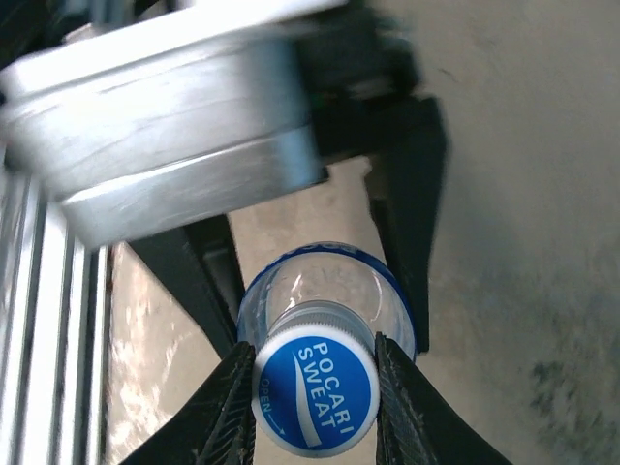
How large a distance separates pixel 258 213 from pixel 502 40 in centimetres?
36.5

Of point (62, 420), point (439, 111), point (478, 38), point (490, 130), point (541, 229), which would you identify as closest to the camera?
point (439, 111)

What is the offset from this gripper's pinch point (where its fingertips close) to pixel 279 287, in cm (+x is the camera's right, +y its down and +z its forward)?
(-1.1, -1.4, 2.9)

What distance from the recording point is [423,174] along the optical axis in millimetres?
112

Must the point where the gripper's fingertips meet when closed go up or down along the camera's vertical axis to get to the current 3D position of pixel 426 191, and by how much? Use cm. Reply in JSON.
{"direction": "up", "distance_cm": 4.4}

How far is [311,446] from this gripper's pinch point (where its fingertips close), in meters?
0.019

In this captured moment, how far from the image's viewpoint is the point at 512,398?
33.7 centimetres

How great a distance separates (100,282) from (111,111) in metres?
0.353

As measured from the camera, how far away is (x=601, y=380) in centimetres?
34.5

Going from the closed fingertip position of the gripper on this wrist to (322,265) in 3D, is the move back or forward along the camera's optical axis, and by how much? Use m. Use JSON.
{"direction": "forward", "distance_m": 0.028}

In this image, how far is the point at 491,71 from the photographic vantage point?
0.442m

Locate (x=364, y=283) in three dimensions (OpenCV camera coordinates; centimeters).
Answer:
(1.8, 1.7, 12.2)

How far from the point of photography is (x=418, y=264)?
0.402 feet

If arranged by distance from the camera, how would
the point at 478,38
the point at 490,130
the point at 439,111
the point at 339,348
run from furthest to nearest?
the point at 478,38 → the point at 490,130 → the point at 439,111 → the point at 339,348

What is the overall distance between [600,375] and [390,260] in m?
0.344

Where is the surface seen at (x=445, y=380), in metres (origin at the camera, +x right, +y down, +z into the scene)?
(0.121, 0.135, 0.339)

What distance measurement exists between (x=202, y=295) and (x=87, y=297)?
285 mm

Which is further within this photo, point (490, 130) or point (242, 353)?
point (490, 130)

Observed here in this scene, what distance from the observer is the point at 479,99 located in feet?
1.407

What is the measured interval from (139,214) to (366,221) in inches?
13.14

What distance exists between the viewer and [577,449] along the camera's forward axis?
0.327m

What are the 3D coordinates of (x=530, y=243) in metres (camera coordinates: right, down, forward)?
(0.223, 0.013, 0.381)

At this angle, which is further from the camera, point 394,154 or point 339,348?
point 394,154

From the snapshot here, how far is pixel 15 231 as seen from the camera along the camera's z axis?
1.175 ft

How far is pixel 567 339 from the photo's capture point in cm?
35.5

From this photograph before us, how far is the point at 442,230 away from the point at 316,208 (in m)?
0.128

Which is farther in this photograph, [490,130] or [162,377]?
[490,130]
